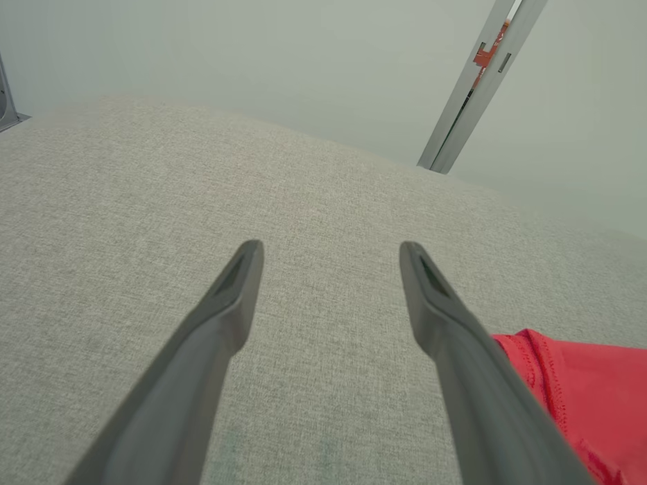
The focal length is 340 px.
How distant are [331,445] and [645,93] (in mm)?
830

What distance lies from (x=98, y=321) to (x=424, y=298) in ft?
0.598

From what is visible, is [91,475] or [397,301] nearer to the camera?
[91,475]

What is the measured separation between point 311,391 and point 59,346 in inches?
5.27

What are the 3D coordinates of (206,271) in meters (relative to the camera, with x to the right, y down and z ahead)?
(-0.076, 0.019, 0.222)

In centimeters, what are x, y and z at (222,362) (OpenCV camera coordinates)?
(-2.2, 2.6, 7.5)

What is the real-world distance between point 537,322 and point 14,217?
1.277 ft

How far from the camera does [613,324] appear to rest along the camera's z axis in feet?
0.941

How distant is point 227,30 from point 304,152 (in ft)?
1.351

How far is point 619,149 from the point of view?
66.8cm

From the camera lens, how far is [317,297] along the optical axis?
0.229 meters

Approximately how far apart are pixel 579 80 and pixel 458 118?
0.218 meters

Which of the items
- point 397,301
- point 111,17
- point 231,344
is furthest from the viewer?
point 111,17

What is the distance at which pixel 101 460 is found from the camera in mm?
52

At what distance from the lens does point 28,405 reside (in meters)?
0.150

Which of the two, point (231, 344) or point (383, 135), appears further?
point (383, 135)

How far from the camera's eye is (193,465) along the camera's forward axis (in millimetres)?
63

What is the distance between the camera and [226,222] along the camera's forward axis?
259 millimetres

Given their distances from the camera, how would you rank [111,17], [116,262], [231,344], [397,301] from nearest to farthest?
[231,344]
[116,262]
[397,301]
[111,17]

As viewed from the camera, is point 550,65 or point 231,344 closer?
point 231,344

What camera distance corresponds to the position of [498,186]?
2.482ft

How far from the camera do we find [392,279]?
257 millimetres

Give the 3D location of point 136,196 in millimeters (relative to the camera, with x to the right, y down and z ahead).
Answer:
(-144, -36, 258)
